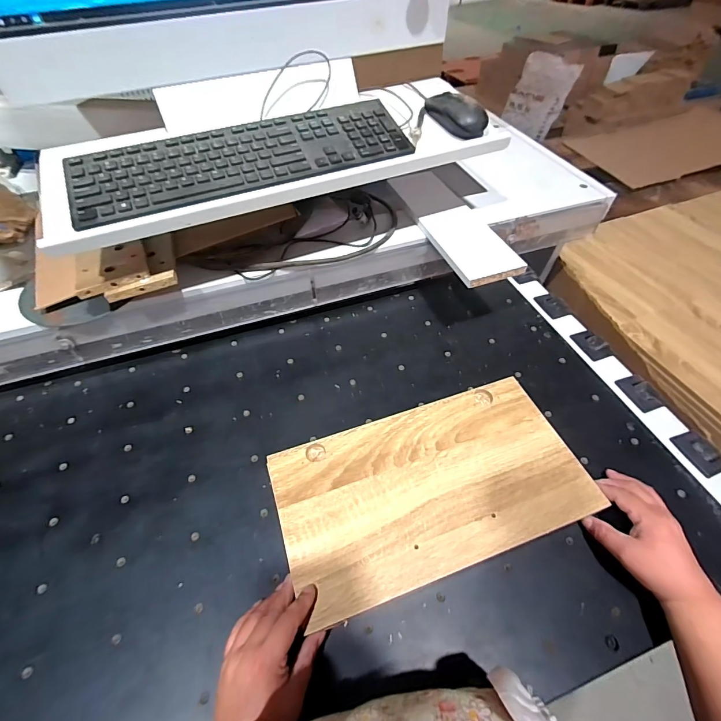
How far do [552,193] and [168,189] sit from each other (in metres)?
0.66

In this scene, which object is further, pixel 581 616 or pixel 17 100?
pixel 17 100

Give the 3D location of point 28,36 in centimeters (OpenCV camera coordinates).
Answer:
(-40.3, -39.3, 45.6)

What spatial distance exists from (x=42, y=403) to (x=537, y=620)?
0.73m

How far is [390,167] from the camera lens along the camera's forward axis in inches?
20.63

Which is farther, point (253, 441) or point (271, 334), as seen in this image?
point (271, 334)

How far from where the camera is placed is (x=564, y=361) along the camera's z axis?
1.962ft

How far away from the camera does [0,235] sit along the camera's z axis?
0.63 meters

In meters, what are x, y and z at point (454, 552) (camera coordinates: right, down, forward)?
(0.102, 0.207, 0.407)

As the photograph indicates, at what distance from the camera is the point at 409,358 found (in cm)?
61.4

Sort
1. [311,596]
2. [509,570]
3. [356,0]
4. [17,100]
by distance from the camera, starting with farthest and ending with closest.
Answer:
[356,0] → [17,100] → [509,570] → [311,596]

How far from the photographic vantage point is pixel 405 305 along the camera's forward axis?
27.16 inches

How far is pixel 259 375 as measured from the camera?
1.971ft

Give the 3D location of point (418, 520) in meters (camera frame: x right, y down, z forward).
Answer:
(0.066, 0.182, 0.427)

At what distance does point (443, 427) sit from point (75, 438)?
52.3 centimetres

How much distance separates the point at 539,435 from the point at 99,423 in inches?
24.60

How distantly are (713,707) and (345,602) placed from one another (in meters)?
0.32

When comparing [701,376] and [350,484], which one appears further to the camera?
[701,376]

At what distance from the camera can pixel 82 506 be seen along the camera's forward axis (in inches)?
18.85

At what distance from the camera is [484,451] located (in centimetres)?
47.7

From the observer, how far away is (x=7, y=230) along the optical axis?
634mm

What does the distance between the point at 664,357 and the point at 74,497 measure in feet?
3.62

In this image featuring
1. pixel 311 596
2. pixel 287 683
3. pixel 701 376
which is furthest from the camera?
pixel 701 376
